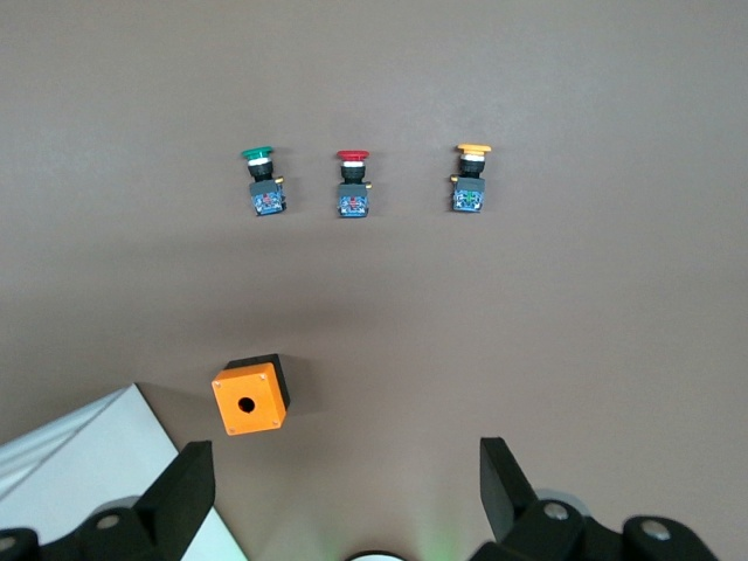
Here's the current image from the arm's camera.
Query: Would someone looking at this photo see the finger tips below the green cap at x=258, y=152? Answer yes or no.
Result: yes
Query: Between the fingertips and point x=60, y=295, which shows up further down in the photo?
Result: the fingertips
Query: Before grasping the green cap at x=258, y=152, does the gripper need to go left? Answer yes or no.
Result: yes
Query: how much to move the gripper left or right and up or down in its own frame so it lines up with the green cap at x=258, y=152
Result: left 4.8 in / up 6.6 in
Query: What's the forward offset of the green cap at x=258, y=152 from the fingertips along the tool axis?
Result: 15.1 in
